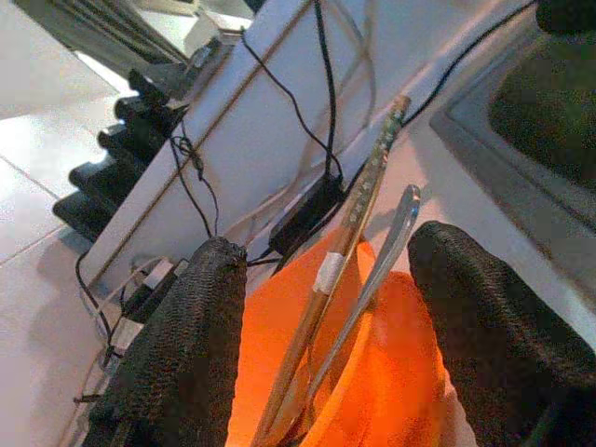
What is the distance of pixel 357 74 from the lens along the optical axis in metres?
0.47

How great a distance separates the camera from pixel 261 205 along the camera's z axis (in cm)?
57.4

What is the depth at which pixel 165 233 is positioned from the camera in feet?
2.06

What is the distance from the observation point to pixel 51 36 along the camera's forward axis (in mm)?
1131

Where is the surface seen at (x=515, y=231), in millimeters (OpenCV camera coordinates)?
(119, 4, 206)

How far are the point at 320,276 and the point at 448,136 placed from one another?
24.0cm

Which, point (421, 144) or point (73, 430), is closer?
point (421, 144)

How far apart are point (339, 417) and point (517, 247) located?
0.13 m

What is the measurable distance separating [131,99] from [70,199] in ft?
0.80

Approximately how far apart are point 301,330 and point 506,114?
0.29 metres

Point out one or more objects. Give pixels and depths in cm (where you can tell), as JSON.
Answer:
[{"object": "metal spoon", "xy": [396, 223]}, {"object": "chopsticks", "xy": [358, 201], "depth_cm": 20.3}]

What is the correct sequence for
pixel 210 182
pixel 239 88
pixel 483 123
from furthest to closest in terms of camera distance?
pixel 210 182 > pixel 239 88 > pixel 483 123

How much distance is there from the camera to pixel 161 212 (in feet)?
2.00

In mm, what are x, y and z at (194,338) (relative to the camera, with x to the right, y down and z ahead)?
(-19, 20, 67)

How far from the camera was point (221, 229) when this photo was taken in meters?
0.61

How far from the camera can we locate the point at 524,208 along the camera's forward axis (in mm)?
212

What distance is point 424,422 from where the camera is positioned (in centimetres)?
15.6

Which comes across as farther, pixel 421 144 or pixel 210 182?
pixel 210 182
